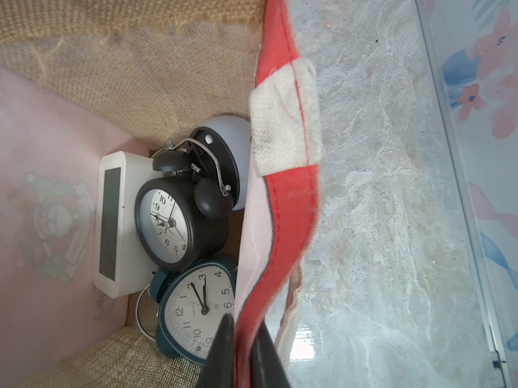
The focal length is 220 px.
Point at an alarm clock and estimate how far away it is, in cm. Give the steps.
Position in the image: (192, 294)
Edges: (159, 349), (214, 257)
Span in the image = sqrt((214 - 159)^2 + (349 - 257)^2) = 107 px
True span: about 10.4 cm
Distance from the camera = focal length * true span / span in the image = 220 * 10.4 / 107 = 21.4 cm
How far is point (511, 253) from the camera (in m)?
0.289
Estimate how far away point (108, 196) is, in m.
0.247
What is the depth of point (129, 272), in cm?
23.6
